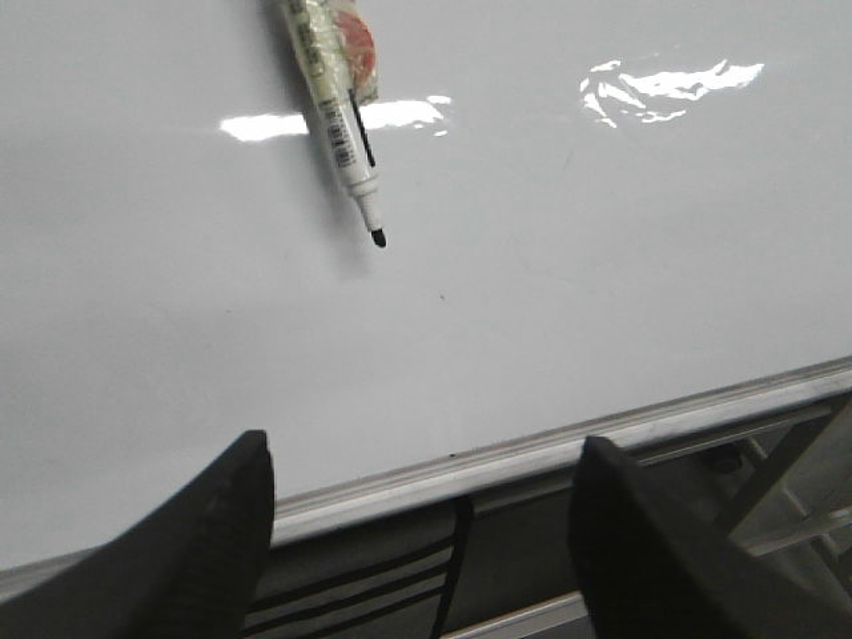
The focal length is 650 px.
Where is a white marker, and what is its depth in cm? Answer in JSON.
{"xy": [324, 65], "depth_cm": 22.9}
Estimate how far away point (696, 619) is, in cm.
7.0
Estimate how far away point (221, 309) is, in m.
0.257
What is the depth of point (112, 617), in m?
0.062
